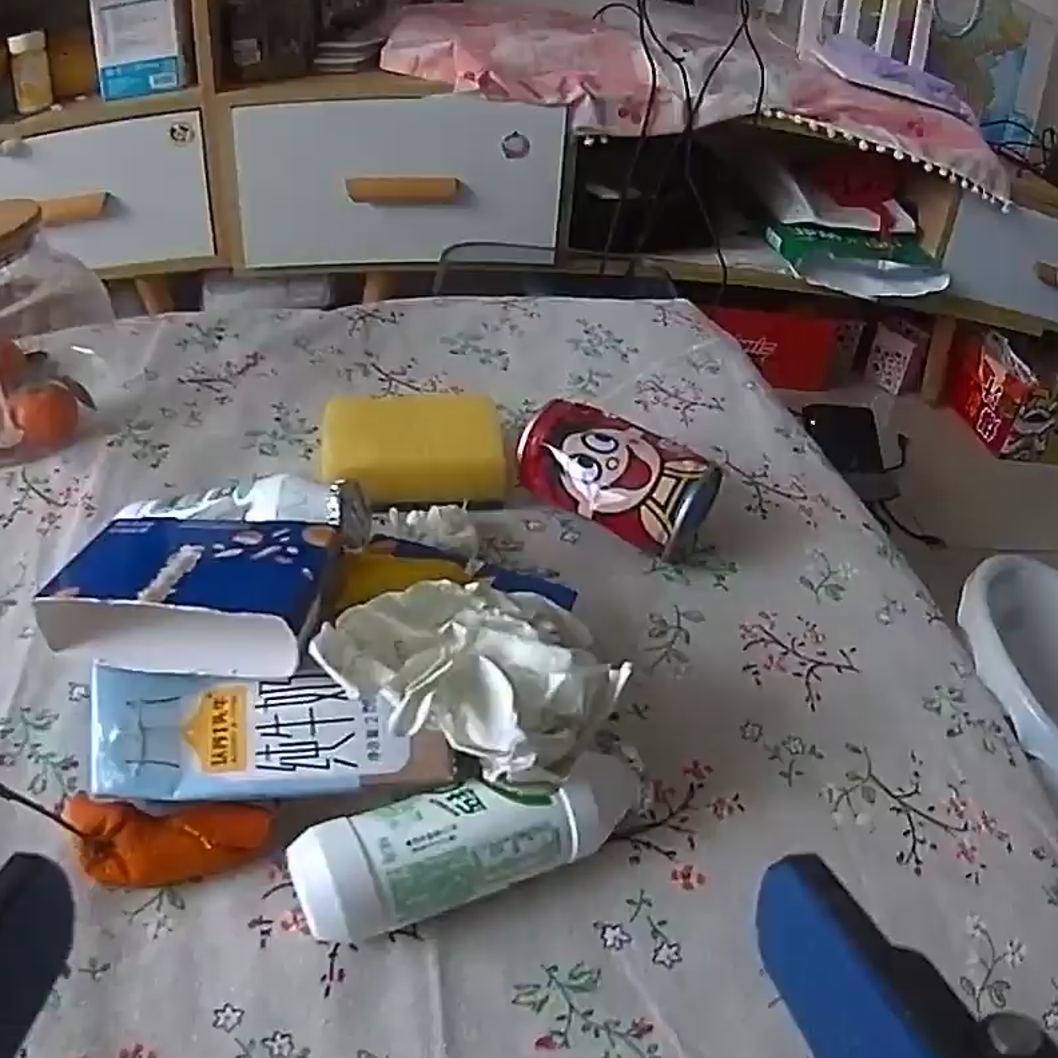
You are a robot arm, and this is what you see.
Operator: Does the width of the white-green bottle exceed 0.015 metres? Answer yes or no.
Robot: Yes.
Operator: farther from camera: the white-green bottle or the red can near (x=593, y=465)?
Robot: The red can, I'd say.
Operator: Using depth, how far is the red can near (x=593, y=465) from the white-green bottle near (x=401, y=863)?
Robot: Around 0.202 metres, point to point.
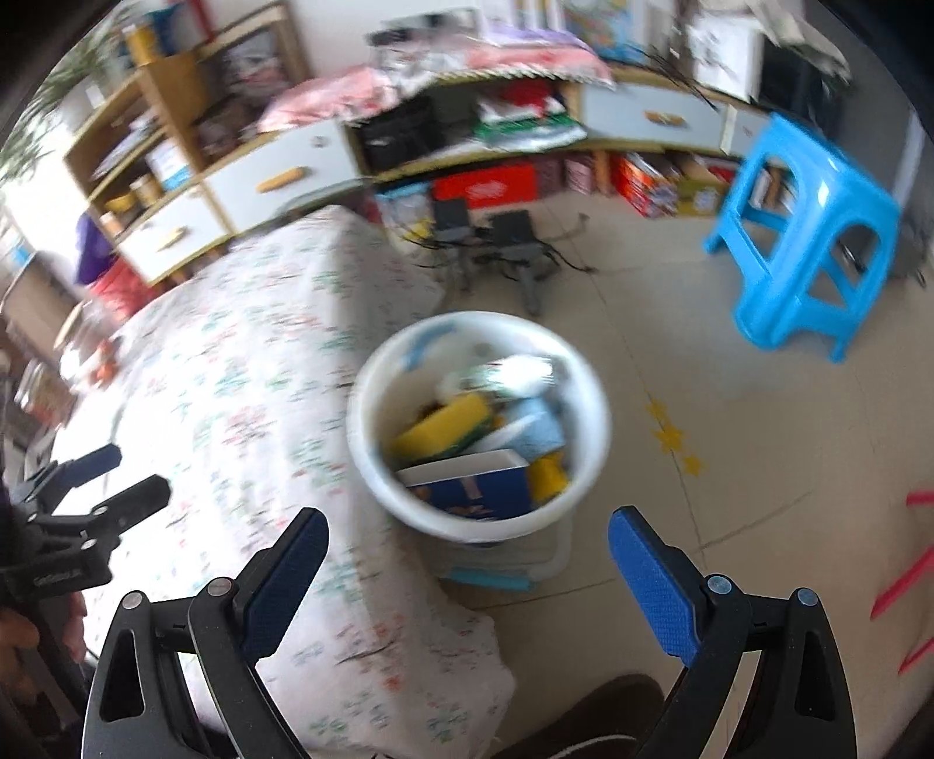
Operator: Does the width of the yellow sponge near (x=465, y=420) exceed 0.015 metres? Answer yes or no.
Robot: Yes.
